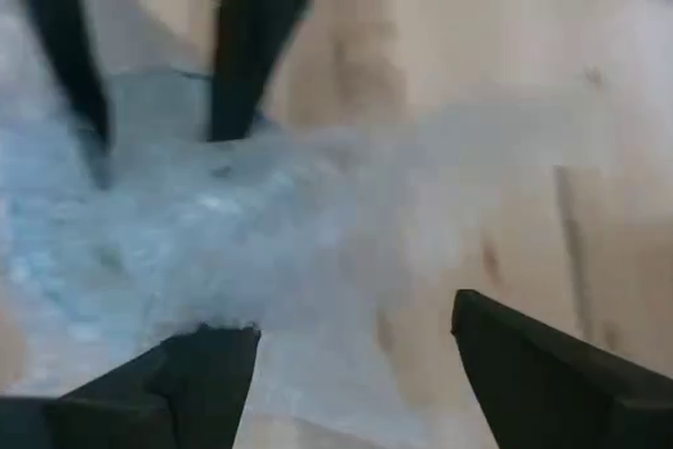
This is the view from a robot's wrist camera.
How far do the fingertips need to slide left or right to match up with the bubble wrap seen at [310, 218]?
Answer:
1.4 cm left.
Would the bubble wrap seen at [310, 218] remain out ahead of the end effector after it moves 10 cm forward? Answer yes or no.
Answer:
Yes.
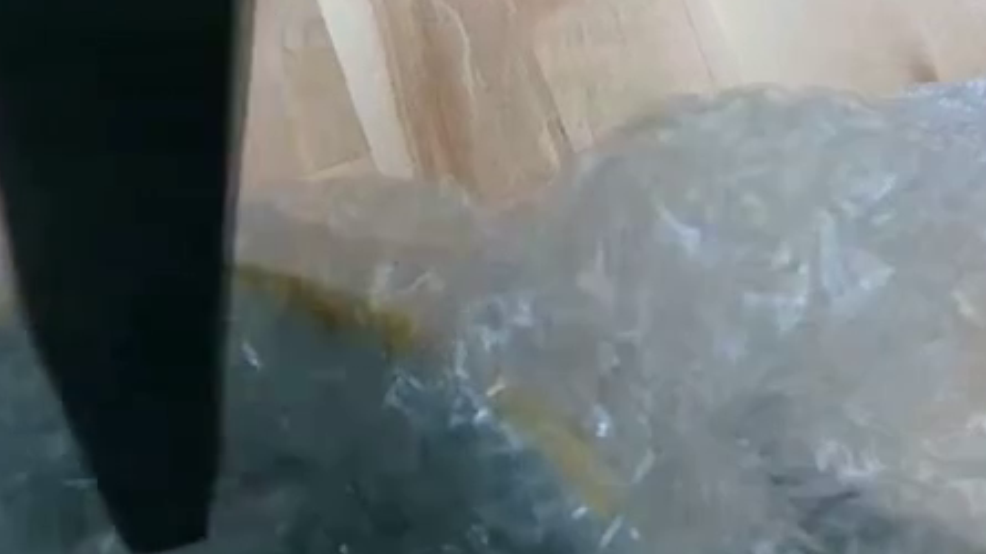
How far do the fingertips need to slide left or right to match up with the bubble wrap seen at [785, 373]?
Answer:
4.4 cm right.
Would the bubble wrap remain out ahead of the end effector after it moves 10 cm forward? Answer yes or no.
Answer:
No.
